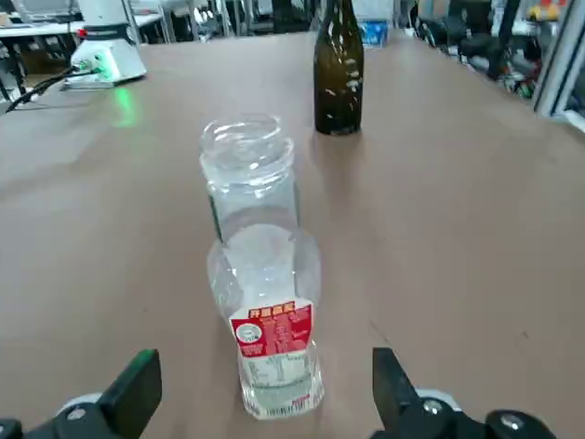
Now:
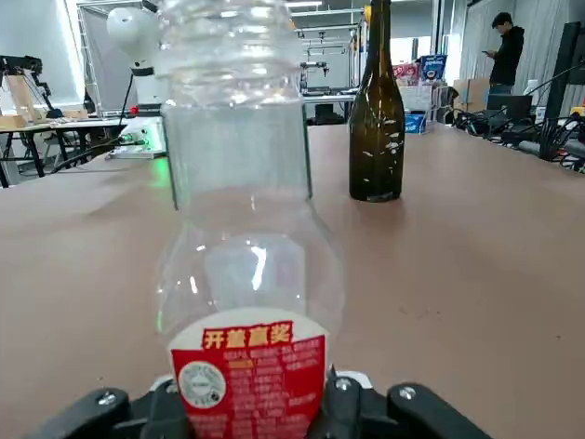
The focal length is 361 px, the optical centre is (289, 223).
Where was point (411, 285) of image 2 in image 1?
[366, 219]
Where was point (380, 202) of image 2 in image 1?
[343, 135]
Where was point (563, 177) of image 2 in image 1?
[501, 101]
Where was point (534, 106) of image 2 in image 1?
[493, 8]
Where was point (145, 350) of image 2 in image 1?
[167, 289]
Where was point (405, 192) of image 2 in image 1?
[364, 122]
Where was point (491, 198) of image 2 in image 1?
[438, 127]
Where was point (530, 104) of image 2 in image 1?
[489, 7]
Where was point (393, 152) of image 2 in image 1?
[354, 89]
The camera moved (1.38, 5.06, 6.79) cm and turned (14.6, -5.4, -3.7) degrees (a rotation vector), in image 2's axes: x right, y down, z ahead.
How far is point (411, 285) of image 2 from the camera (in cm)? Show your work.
Same point in image 1: (366, 219)
Lens distortion: small
Corrected for the turn = (366, 219) rotated by (-14.6, 5.4, 3.7) degrees = (403, 320)
Parallax in y = 320 − 285 = 35 px
Pixels from centre = 320 − 223 = 97 px
Depth = (focal length × move down − pixels from centre × move ahead) / parallax = (361 × 5.06 − 97 × 6.79) / 35 = (1826.66 − 658.63) / 35 = 1168.03 / 35 = 33.4 cm
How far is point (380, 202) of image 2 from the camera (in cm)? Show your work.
Same point in image 1: (343, 135)
Lens distortion: small
Corrected for the turn = (343, 135) rotated by (-14.6, 5.4, 3.7) degrees = (379, 233)
Parallax in y = 233 − 202 = 31 px
Pixels from centre = 233 − 223 = 10 px
Depth = (focal length × move down − pixels from centre × move ahead) / parallax = (361 × 5.06 − 10 × 6.79) / 31 = (1826.66 − 67.9) / 31 = 1758.76 / 31 = 56.7 cm
